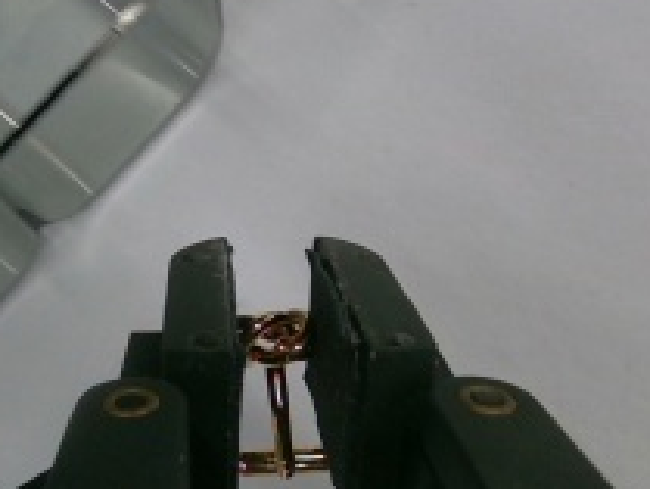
Is point (94, 266) out past 30 cm from the camera? Answer yes or no. No
How far into the scene is point (530, 384), counting from the camera? A rough figure will do. 15 cm
Please determine how far apart point (57, 175) and point (539, 48) are. A rough figure will do. 11 cm
Given 7 cm, is point (7, 129) nearer the camera than that? Answer yes or no. No
Depth of point (57, 175) from the viewer? A rough figure will do. 14 cm
camera to point (539, 48) distance pls
A rough figure will do. 17 cm
what depth is point (328, 154) at
A rough figure will do. 16 cm
